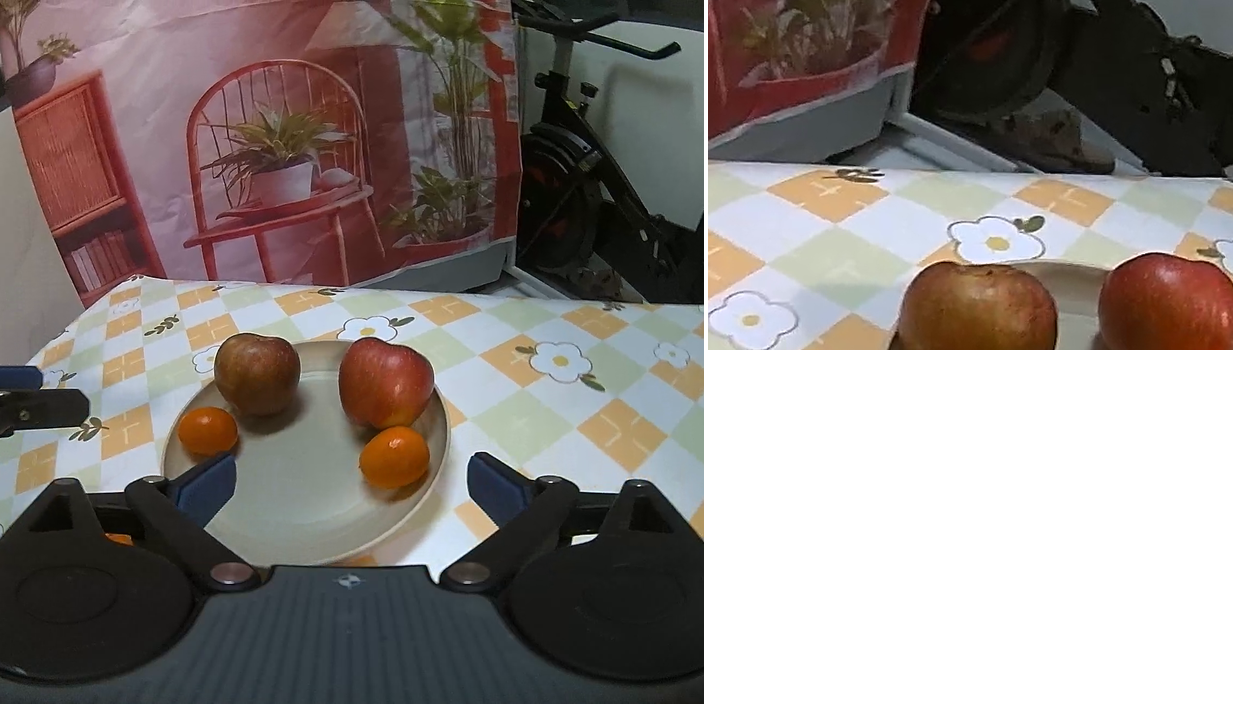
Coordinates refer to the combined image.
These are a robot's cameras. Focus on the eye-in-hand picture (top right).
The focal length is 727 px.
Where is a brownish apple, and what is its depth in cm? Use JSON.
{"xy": [978, 332], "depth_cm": 27.2}
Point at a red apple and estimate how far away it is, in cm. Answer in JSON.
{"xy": [1171, 317], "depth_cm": 29.8}
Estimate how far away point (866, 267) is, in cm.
38.5
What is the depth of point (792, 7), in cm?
103.4
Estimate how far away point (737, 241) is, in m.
0.390
